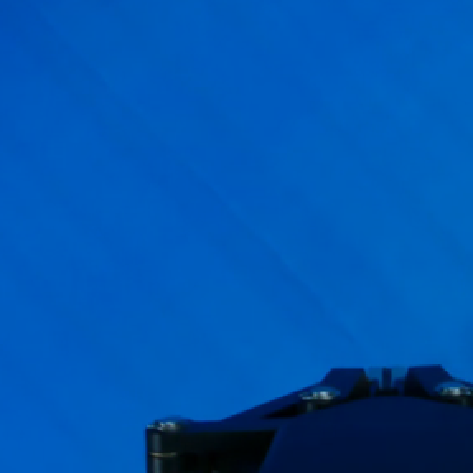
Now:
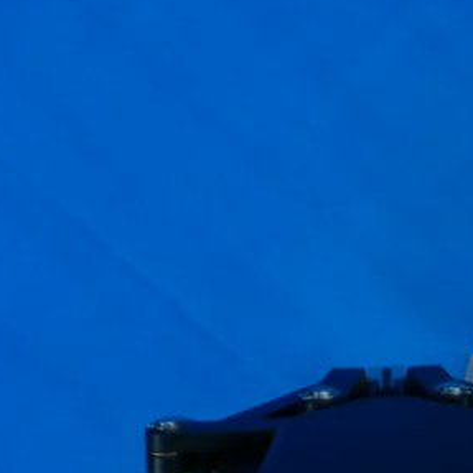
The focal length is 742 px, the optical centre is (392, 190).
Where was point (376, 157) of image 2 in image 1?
[448, 149]
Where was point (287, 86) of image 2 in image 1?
[379, 84]
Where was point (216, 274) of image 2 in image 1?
[307, 235]
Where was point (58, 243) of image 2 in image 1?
[182, 198]
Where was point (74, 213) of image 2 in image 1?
[197, 175]
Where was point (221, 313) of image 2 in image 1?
[308, 268]
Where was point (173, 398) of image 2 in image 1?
[263, 334]
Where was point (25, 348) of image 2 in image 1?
[148, 282]
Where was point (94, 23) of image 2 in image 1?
[227, 21]
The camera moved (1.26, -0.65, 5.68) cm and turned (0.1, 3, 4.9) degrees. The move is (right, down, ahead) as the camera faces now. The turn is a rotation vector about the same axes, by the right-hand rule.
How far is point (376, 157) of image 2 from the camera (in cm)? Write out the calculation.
Match in image 1: (448, 149)
Lens distortion: small
Without the rotation = (448, 149) rotated by (-0.1, -3, -4.9) degrees = (405, 147)
Parallax in x = 405 - 376 = 29 px
Pixels from centre = 405 - 392 = 13 px
Depth = (focal length * move right - pixels from centre * move ahead) / parallax = (742 * 1.26 - 13 * 5.68) / 29 = (934.92 - 73.84) / 29 = 861.08 / 29 = 29.7 cm
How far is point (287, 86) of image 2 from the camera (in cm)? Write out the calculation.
Match in image 1: (379, 84)
Lens distortion: small
Without the rotation = (379, 84) rotated by (-0.1, -3, -4.9) degrees = (331, 88)
Parallax in x = 331 - 287 = 44 px
Pixels from centre = 331 - 392 = -61 px
Depth = (focal length * move right - pixels from centre * move ahead) / parallax = (742 * 1.26 - (-61) * 5.68) / 44 = (934.92 - (-346.48)) / 44 = 1281.4 / 44 = 29.1 cm
